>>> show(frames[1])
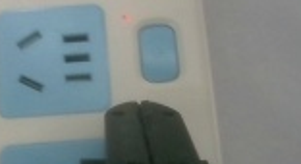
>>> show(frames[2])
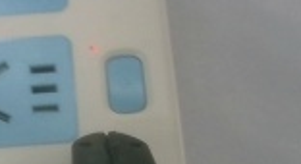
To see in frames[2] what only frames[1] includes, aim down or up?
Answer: down
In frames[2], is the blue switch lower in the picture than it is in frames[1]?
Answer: yes
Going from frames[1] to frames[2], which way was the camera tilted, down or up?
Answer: up
